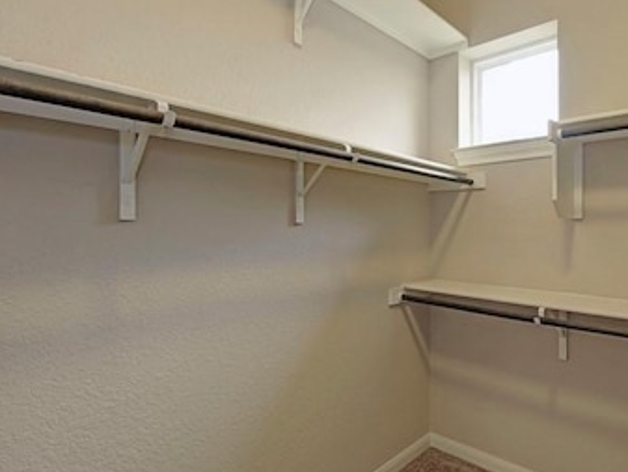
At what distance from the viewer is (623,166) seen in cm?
131

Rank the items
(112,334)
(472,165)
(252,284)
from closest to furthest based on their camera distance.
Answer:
1. (112,334)
2. (252,284)
3. (472,165)

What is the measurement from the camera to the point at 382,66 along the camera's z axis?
188 cm

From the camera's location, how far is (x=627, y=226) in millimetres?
1308

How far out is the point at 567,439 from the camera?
1514mm

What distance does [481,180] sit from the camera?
1811 mm

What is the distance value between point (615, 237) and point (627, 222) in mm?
72

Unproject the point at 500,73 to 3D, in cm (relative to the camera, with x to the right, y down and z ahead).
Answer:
(101, -88, 195)

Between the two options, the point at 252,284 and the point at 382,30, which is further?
the point at 382,30

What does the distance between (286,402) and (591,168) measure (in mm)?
1513

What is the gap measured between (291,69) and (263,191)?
486 mm

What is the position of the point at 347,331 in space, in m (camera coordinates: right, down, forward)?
(0.17, 0.40, 1.72)

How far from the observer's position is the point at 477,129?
2041 mm

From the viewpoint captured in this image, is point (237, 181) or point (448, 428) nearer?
point (237, 181)

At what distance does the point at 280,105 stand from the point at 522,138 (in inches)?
41.6

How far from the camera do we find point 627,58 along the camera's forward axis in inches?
51.6

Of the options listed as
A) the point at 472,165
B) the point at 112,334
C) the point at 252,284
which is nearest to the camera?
the point at 112,334

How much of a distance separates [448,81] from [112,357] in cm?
186

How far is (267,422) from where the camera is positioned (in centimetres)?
150

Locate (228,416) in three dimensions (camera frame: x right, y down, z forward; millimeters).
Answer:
(-244, 586, 1415)

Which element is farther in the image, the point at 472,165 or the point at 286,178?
the point at 472,165

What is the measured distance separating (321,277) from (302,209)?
11.3 inches

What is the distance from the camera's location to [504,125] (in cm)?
192
